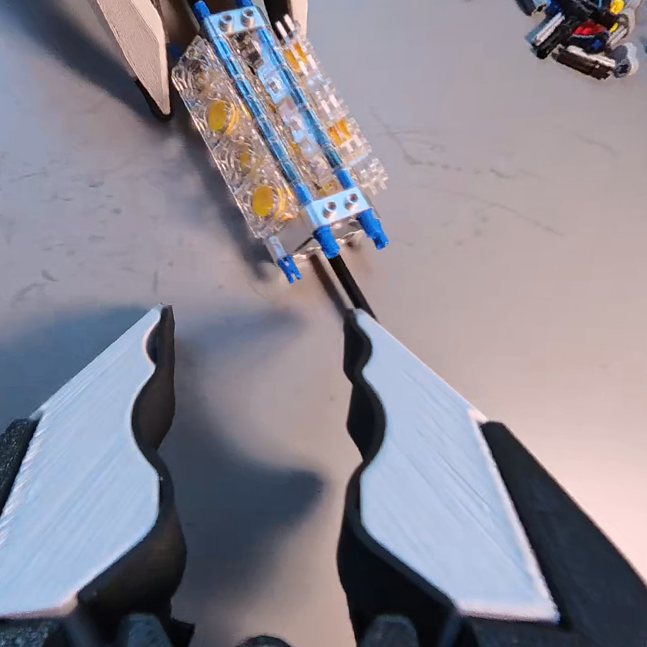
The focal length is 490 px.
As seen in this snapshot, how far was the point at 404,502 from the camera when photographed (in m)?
0.076

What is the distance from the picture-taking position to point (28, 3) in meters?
0.175

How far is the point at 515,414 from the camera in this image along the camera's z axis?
7.08 inches

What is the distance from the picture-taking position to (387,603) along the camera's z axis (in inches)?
2.71

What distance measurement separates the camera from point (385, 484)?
0.080 meters

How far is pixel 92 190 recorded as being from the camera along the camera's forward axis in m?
0.160

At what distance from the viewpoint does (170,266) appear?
16.0 cm

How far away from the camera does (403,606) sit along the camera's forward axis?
0.066 meters

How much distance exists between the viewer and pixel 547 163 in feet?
0.738
